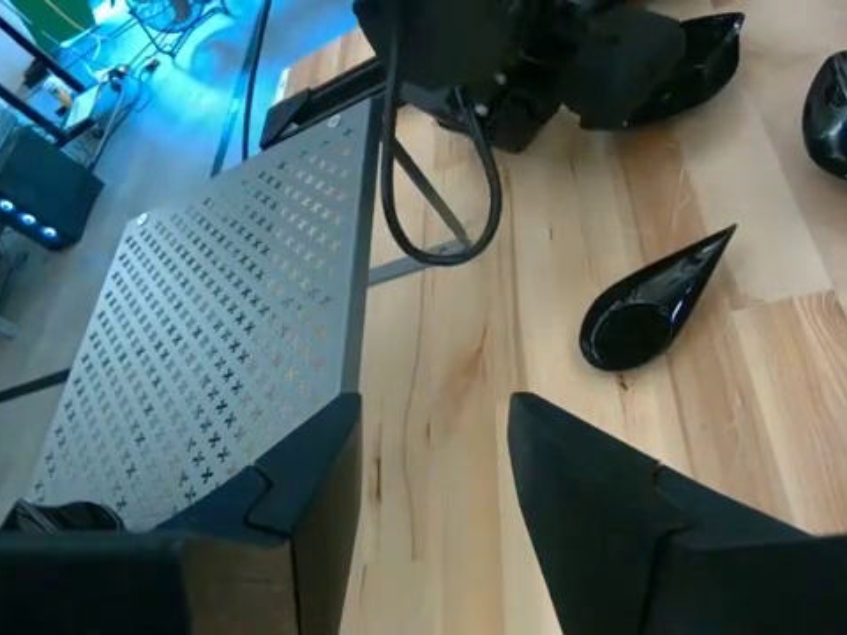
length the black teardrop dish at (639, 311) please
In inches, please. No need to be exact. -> Approx. 3 inches
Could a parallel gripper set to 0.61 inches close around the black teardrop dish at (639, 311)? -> Nope
